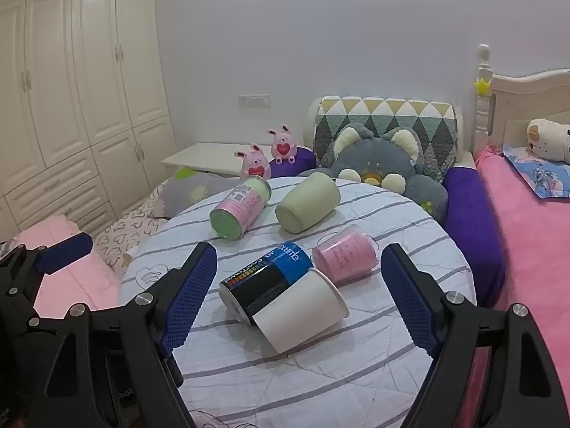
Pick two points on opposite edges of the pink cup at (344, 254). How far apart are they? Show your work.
True span ≈ 5.9 cm
Endpoints: (333, 236), (357, 276)
Apparent span = √((357 − 333)² + (276 − 236)²) = 47 px
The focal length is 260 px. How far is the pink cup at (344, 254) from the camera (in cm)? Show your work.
Distance from the camera = focal length × true span ÷ apparent span = 260 × 5.9 ÷ 47 = 32.6 cm
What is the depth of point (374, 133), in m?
1.03
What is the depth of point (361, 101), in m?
1.13
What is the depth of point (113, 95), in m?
1.42
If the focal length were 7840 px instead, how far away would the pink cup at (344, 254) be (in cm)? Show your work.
Distance from the camera = focal length × true span ÷ apparent span = 7840 × 5.9 ÷ 47 = 984.2 cm
